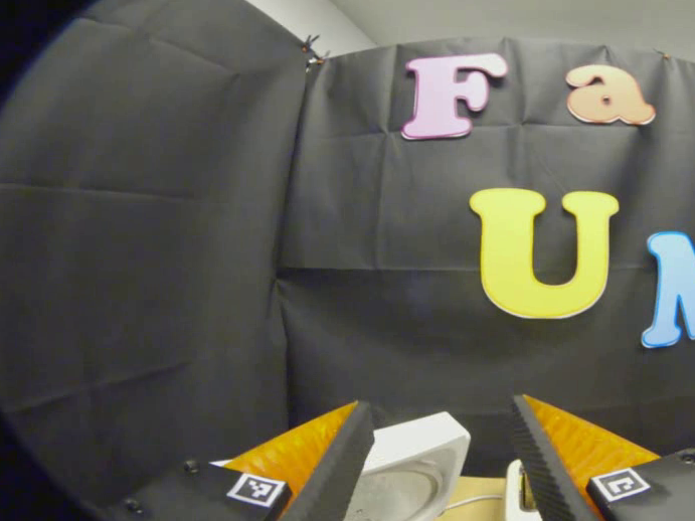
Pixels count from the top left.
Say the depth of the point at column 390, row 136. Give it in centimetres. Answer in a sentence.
The depth of the point at column 390, row 136 is 79.1 cm.

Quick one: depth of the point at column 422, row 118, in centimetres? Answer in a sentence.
The camera sees the point at column 422, row 118 at a depth of 76.3 cm.

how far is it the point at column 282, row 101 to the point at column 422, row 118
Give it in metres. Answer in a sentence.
distance from the point at column 282, row 101 to the point at column 422, row 118 is roughly 0.435 m

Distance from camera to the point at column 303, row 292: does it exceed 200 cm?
no

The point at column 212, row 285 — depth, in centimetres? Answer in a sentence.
The range from the camera to the point at column 212, row 285 is 70.1 cm.

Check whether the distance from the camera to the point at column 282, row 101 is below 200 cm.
yes

